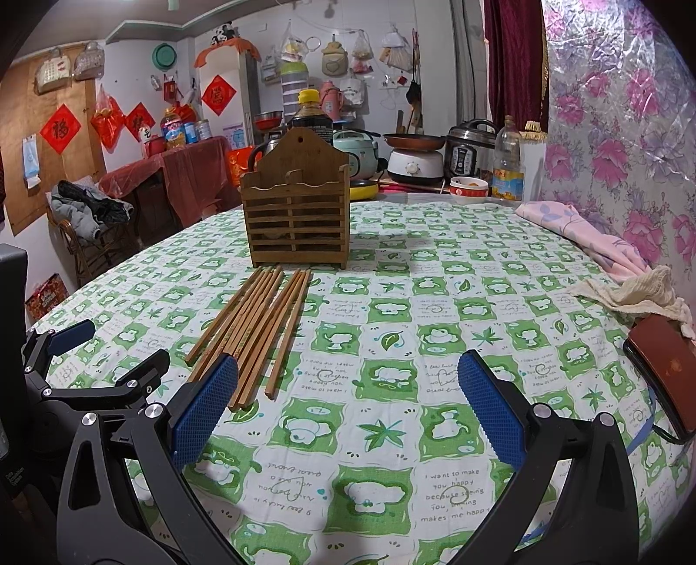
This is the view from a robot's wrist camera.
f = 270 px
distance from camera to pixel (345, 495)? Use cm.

~11.3cm

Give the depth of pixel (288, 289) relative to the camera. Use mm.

~315mm

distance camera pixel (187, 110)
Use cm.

~212.9cm

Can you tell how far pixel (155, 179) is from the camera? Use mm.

~1403mm

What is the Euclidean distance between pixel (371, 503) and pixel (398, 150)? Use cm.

~104.7cm

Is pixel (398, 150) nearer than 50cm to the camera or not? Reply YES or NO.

NO

